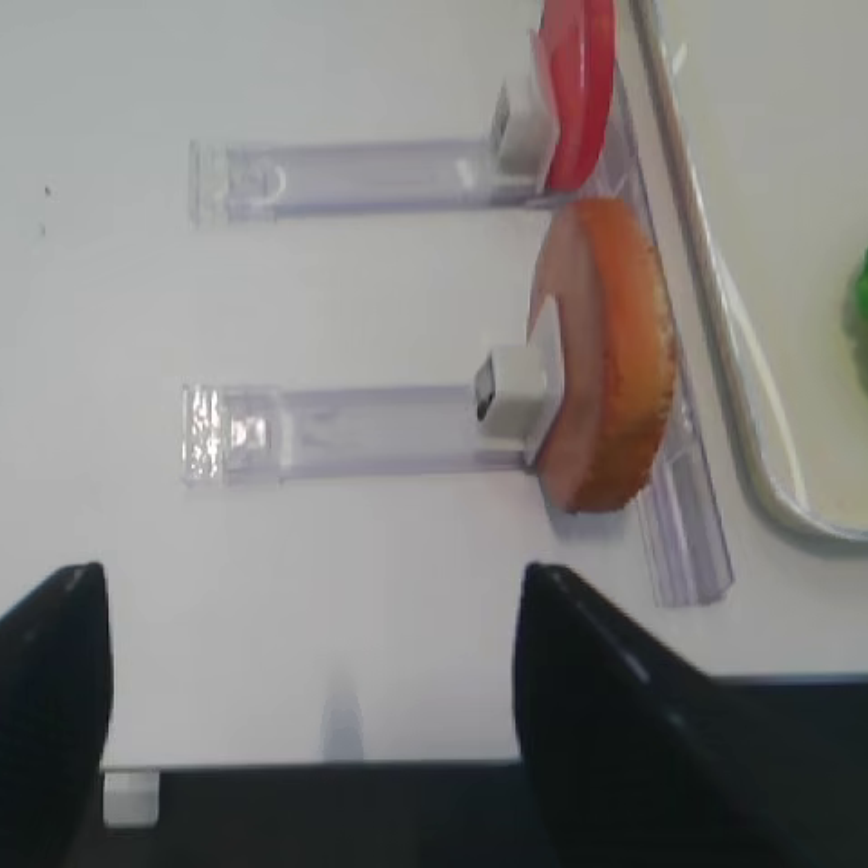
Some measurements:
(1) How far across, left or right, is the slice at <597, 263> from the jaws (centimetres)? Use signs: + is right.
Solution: +8.0
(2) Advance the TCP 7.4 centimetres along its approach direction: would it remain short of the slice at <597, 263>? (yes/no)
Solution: yes
